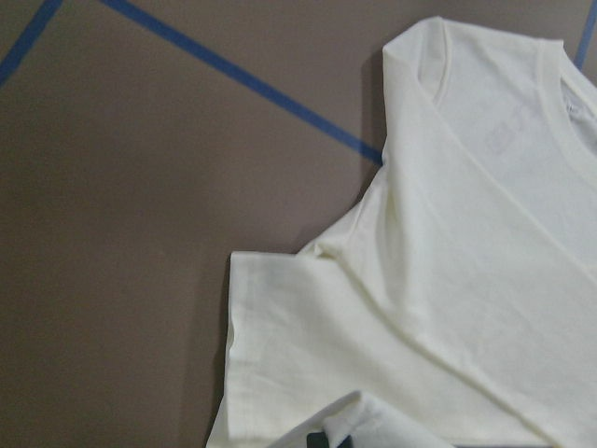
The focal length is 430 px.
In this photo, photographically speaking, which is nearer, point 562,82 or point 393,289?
point 393,289

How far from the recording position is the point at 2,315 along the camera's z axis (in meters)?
0.253

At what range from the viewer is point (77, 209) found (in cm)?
27.6

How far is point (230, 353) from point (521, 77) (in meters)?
0.347

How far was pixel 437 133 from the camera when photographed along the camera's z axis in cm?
35.7

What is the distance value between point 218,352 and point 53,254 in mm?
119

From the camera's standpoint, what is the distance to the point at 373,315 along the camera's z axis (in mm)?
310

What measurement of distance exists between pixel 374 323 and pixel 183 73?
0.742 ft

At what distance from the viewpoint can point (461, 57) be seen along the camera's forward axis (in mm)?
379

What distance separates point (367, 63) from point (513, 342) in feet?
0.815

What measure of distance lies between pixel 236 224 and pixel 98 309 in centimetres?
10.1

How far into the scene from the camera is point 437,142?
0.355 metres

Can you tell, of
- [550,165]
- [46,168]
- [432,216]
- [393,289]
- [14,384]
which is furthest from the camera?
[550,165]

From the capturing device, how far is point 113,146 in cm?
28.9

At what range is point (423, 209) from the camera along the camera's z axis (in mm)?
338

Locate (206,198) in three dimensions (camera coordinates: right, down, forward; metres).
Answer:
(-0.064, -0.019, 0.299)

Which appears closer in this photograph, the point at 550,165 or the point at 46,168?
the point at 46,168

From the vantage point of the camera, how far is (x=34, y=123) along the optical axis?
0.915ft

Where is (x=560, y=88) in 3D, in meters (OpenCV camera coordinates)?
(0.243, -0.129, 0.401)

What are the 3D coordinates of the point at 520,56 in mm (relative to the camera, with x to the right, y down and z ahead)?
(203, -156, 397)

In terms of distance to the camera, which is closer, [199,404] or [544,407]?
[199,404]

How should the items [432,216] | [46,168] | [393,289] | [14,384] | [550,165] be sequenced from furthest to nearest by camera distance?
[550,165], [432,216], [393,289], [46,168], [14,384]

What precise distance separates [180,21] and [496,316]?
32.8 centimetres
